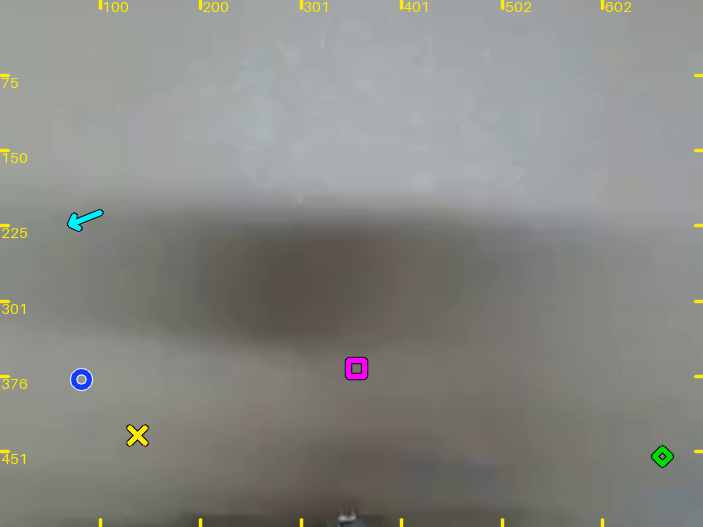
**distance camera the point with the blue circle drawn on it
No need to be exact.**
about 7 inches

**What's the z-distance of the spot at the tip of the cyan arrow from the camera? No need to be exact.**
about 7 inches

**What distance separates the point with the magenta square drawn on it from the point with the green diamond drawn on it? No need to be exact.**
about 3 inches

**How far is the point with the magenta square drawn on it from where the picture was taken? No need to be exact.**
about 7 inches

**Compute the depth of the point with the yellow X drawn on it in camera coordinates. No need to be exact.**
about 7 inches

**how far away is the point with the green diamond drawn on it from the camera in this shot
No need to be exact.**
about 7 inches

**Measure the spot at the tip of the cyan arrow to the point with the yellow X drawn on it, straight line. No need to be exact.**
about 2 inches

